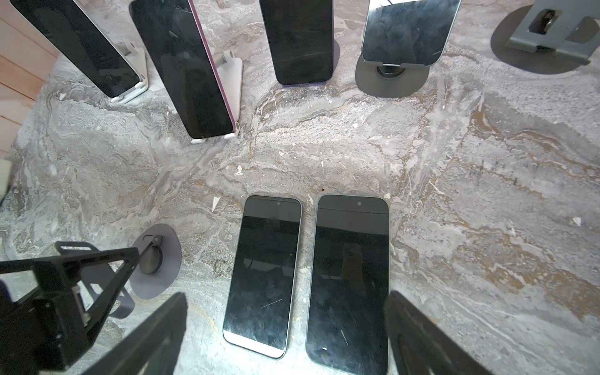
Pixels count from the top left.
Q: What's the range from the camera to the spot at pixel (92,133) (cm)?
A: 39.3 centimetres
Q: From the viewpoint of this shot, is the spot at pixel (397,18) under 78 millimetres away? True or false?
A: false
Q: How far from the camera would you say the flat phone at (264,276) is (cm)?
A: 22.3 centimetres
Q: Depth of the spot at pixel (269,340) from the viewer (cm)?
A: 20.8 centimetres
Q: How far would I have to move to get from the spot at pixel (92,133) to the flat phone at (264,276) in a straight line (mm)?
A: 418 millimetres
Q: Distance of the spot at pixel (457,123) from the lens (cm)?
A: 22.0 centimetres
